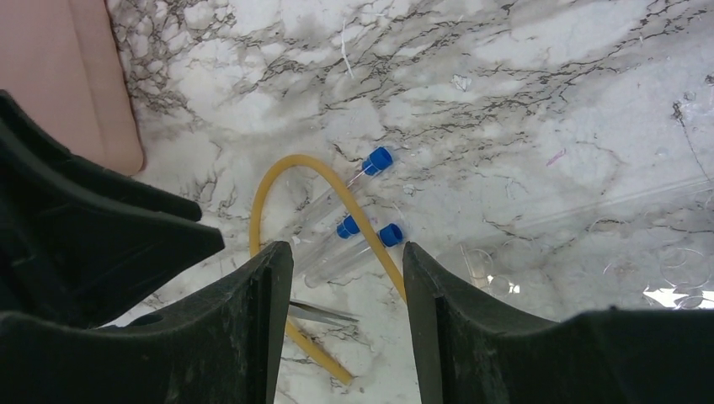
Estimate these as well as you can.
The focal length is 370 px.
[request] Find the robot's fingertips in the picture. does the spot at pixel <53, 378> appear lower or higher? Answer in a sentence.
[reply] In the picture, the spot at pixel <53, 378> appears lower than the robot's fingertips.
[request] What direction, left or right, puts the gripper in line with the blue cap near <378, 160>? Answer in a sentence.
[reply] Measured against the claw, the blue cap near <378, 160> lies right.
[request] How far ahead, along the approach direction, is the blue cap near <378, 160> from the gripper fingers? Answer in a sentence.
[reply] In the gripper's forward direction, the gap from the tips to the blue cap near <378, 160> measures 84 millimetres.
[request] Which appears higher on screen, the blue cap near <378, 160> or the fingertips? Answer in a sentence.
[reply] In the picture, the blue cap near <378, 160> appears higher than the fingertips.
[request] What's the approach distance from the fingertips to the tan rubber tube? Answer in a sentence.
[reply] Moving straight along its axis, the tool tip reaches the level of the tan rubber tube after 111 millimetres.
